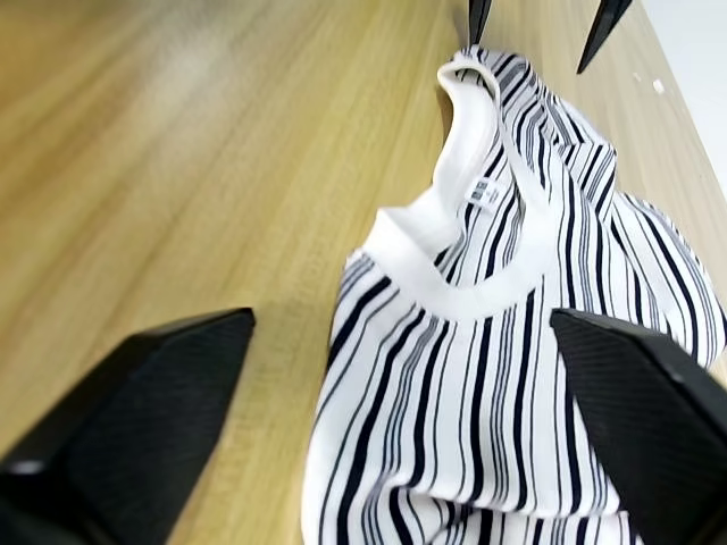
**Would you say the spot at pixel (184, 173) or the collar at (454, 274) is farther from the camera?**
the collar at (454, 274)

**I need to know if the spot at pixel (504, 386) is closer than 20 centimetres to the camera. Yes or no?**
yes

**At what distance from the camera does the spot at pixel (174, 446) appear? Round it. Write numbers in words.**
six centimetres

**Please estimate how far the spot at pixel (249, 226) lies from the collar at (454, 274). Round it. Write numbers in words.**
nine centimetres

**Find the distance between the spot at pixel (65, 256) and the camera. Round it. Write numbers in words.**
nine centimetres

**What's the depth of the spot at pixel (249, 226) in this frame? Round it. Write numbers in words.**
twelve centimetres

**Estimate depth: the spot at pixel (414, 336). Round it. Write numbers in words.**
thirteen centimetres

**Range to the spot at pixel (63, 207)? Round it. Write numbers in words.**
nine centimetres

